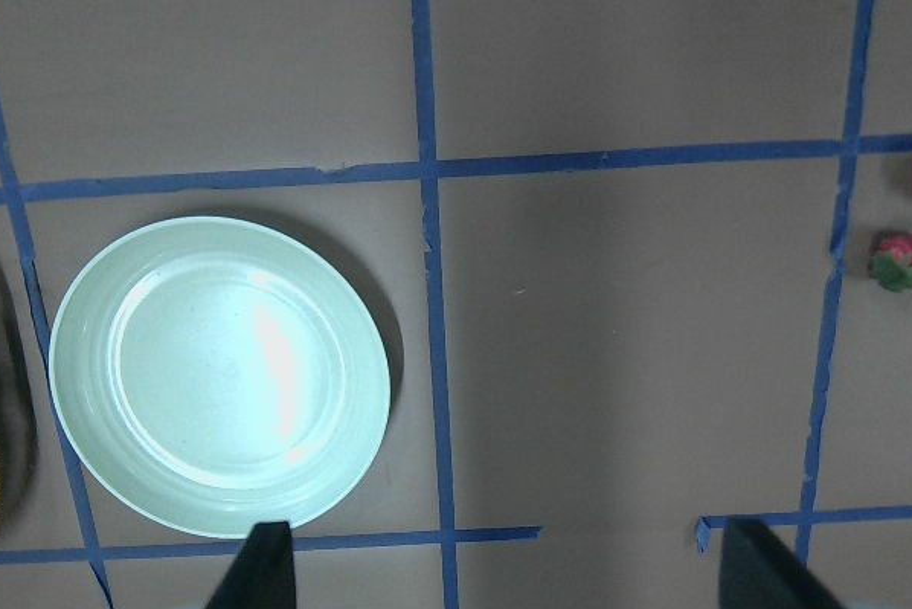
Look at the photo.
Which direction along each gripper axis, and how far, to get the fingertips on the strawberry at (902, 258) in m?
Right: 0.230 meters, then up: 0.047 meters, then forward: 0.254 meters
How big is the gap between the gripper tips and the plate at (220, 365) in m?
0.312 meters
